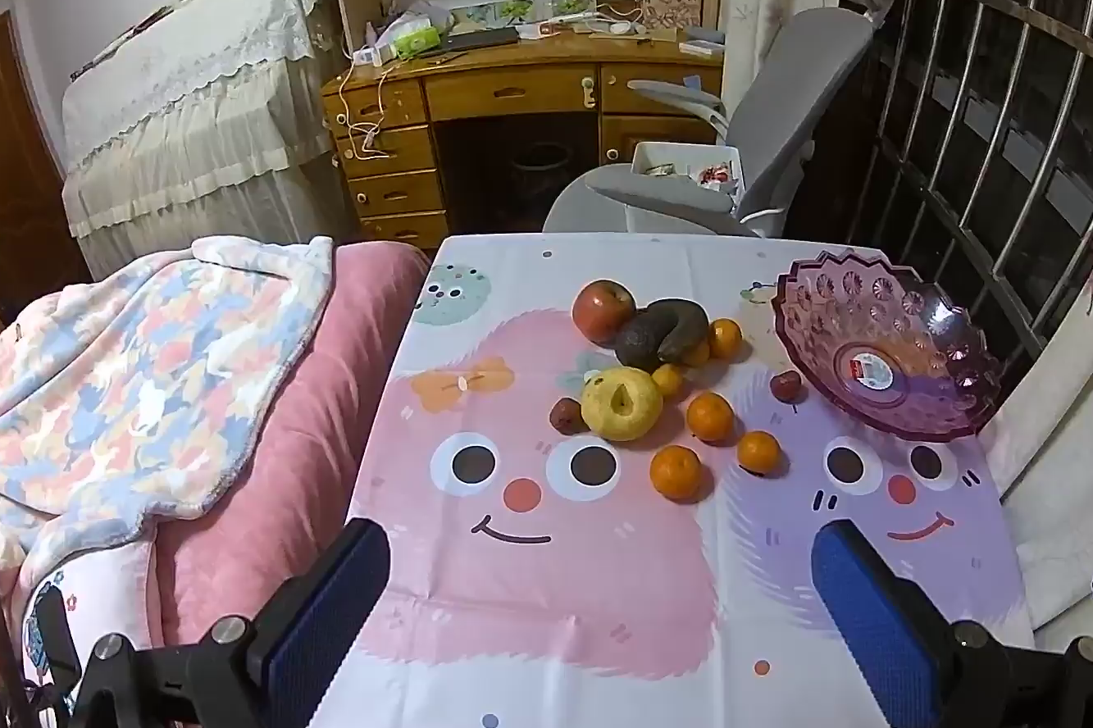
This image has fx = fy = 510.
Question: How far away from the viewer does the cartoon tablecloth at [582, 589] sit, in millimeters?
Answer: ~385 millimeters

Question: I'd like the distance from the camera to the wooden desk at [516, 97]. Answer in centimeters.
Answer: ~122.8 centimeters

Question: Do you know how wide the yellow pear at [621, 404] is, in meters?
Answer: ~0.072 meters

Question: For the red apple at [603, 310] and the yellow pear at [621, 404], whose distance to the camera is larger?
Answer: the red apple

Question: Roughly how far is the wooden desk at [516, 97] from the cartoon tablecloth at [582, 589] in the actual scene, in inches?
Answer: ~50.7 inches

